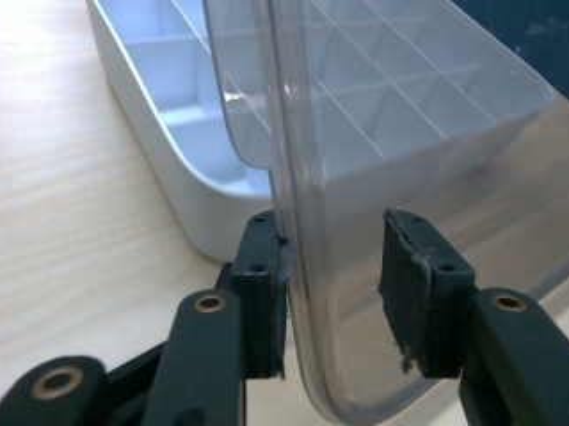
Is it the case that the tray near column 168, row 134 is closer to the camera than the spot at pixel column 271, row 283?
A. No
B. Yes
A
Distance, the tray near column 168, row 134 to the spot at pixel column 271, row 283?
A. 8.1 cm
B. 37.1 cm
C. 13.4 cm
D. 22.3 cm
C
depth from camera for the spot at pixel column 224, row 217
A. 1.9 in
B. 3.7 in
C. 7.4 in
C
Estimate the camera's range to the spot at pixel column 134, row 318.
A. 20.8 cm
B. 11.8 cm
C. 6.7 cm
A
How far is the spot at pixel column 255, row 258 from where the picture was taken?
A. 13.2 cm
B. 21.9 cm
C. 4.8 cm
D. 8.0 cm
D
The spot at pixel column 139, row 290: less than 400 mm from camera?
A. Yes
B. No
A
